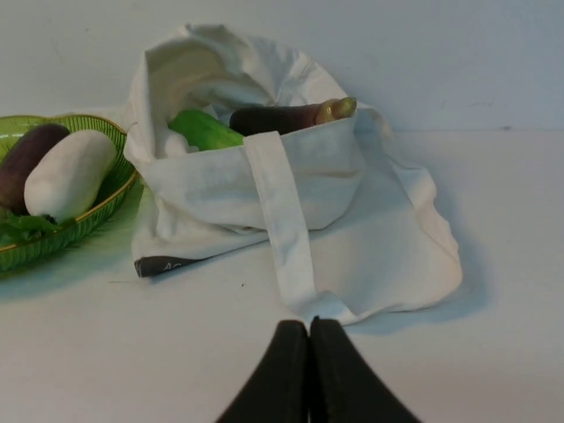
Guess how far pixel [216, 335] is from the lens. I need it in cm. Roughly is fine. 34 cm
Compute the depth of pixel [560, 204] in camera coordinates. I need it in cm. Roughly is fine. 44 cm
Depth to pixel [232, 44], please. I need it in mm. 492 mm
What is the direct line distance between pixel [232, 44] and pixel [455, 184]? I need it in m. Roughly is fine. 0.24 m
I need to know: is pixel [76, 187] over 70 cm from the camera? nope
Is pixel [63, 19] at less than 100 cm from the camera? yep
